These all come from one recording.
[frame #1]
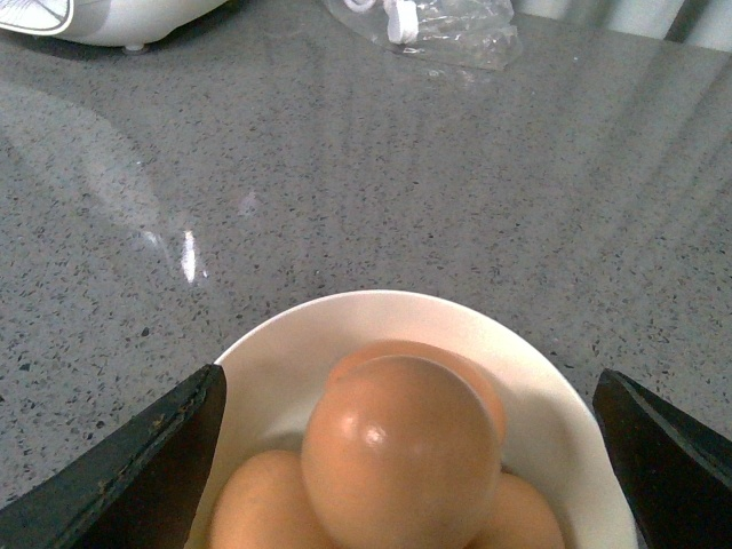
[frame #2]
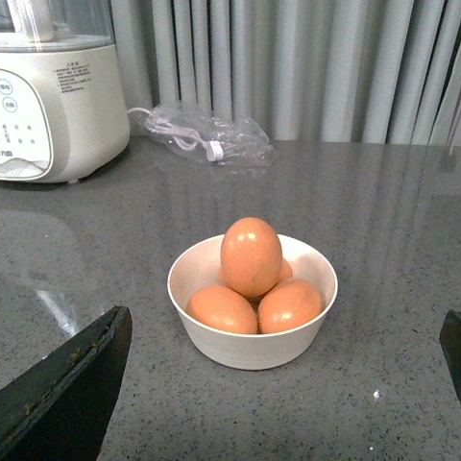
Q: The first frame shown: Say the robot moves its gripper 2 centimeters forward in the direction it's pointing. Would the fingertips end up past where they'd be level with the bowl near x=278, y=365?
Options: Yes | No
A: No
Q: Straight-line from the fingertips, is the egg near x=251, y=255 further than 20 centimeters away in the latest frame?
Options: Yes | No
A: No
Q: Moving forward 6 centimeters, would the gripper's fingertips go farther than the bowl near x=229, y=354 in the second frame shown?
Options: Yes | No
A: No
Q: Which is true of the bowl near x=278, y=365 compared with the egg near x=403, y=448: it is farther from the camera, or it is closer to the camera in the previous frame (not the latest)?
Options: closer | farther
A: farther
